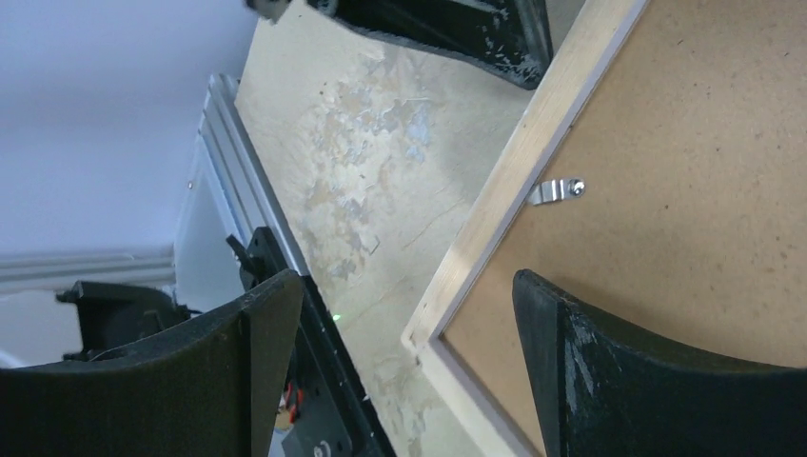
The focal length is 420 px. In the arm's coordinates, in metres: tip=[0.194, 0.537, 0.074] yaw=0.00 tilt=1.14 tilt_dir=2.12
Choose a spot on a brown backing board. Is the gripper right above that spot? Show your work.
Brown backing board: at (677, 247)
Where the gripper would land: (477, 270)
Error right in the image: about 0.073 m
Error up in the image: about 0.012 m
Image right, in the arm's axes = (cos(yaw), sin(yaw)) = (cos(0.00), sin(0.00)) = (1.000, 0.000)
Image up, in the arm's axes = (-sin(yaw), cos(yaw)) = (0.000, 1.000)
Move = error right * image right + error up * image up = 0.073 * (1.000, 0.000) + 0.012 * (0.000, 1.000) = (0.073, 0.012) m
New position = tip + move = (0.194, 0.537) + (0.073, 0.012) = (0.267, 0.549) m
Distance to move = sqrt(0.073^2 + 0.012^2) = 0.074 m
Lined up (within 0.02 m)? 0.074 >= 0.02, so no
